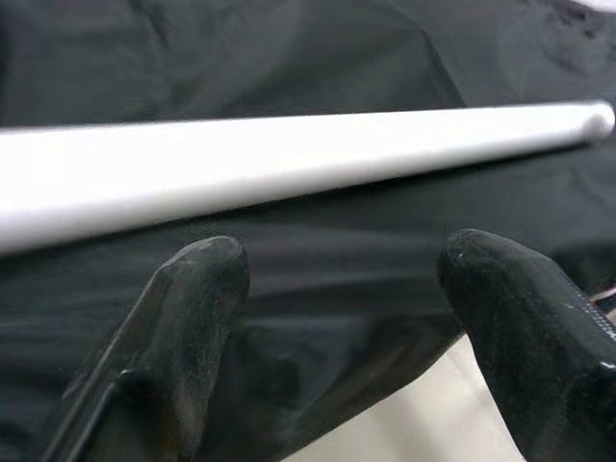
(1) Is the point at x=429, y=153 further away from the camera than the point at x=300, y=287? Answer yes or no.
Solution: yes
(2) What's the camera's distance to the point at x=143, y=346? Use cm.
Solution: about 5.9 cm
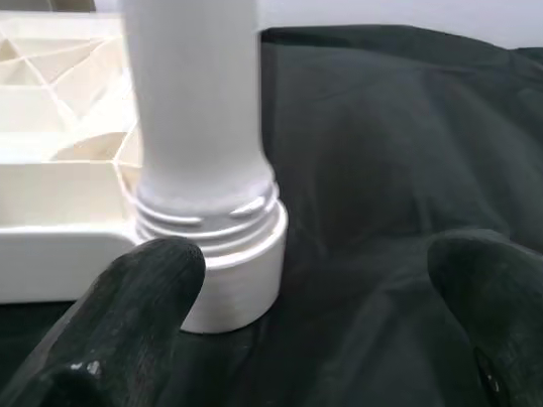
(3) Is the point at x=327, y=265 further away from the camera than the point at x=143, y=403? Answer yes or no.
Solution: yes
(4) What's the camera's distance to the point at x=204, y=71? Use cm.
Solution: about 11.3 cm
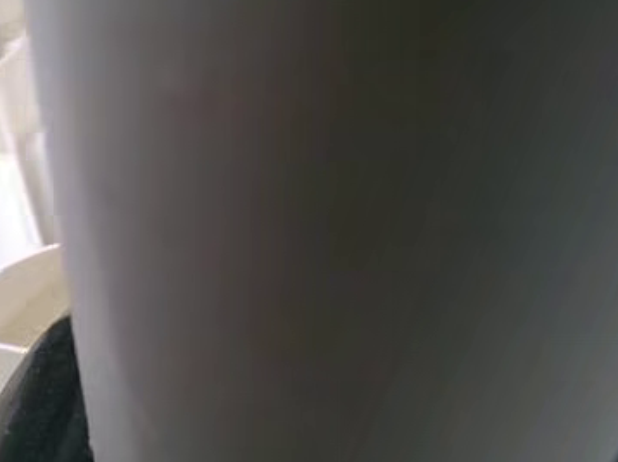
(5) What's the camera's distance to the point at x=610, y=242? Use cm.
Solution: about 5.0 cm
